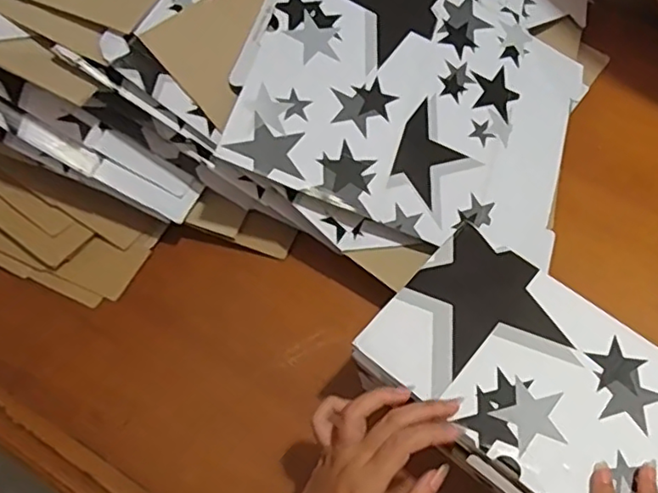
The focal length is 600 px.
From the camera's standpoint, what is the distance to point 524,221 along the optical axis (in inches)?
22.48

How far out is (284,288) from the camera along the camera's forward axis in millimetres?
600

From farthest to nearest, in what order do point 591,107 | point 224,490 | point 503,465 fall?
point 591,107 > point 224,490 > point 503,465

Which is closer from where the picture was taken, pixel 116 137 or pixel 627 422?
pixel 627 422

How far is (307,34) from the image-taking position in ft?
1.832

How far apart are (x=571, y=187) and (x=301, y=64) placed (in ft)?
0.974

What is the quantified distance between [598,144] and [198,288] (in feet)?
1.449

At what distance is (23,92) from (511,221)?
43.6cm

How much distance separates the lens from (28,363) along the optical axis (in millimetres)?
597

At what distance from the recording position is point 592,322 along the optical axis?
437 millimetres

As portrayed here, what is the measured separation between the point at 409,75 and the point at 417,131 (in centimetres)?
5.8

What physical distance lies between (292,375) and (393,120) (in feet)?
0.827

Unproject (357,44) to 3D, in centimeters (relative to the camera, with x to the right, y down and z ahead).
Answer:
(3.1, -19.3, 57.1)

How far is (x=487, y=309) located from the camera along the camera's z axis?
45.1 cm

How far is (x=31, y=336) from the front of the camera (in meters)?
0.610

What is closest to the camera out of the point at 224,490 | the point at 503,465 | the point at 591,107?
the point at 503,465

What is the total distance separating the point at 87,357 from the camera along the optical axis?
58.7 centimetres

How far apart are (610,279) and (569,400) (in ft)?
0.650

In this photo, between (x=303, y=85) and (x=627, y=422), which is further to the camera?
(x=303, y=85)

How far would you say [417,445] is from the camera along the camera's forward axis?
1.261 ft

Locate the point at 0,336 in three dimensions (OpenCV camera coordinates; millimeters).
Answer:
(-287, 80, 618)

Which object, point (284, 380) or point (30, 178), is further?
point (30, 178)

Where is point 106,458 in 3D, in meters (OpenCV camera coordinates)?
(-0.174, 0.174, 0.545)
